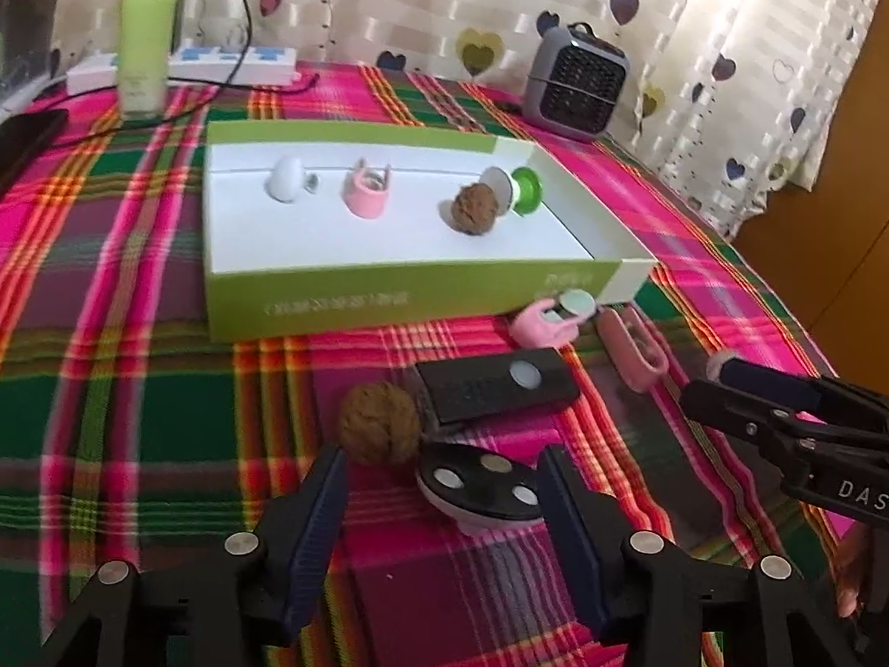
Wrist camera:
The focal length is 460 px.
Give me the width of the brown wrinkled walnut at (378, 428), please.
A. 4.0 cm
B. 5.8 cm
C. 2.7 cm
C.
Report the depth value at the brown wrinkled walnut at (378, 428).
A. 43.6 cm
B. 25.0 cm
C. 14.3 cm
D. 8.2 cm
C.
